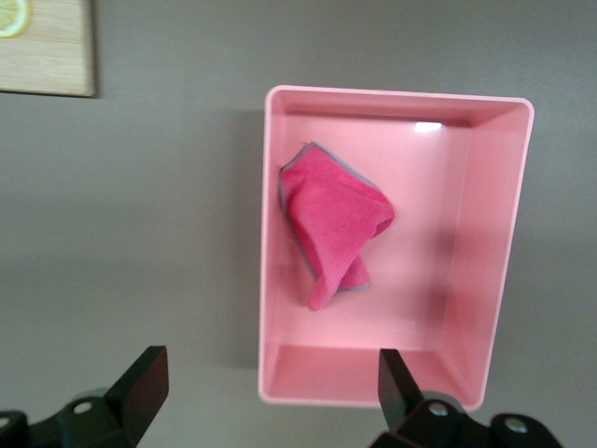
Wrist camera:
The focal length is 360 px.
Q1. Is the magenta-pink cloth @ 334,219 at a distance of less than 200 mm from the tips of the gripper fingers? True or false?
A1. false

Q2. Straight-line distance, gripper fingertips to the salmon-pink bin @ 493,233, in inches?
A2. Around 11.9 in to the salmon-pink bin @ 493,233.

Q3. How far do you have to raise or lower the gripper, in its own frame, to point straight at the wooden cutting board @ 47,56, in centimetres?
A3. Go 21.8 cm up.

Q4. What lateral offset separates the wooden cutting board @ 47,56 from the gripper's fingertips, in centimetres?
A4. Around 26.8 cm left.

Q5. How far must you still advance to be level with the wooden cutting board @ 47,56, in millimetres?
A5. I'd say 262 mm.

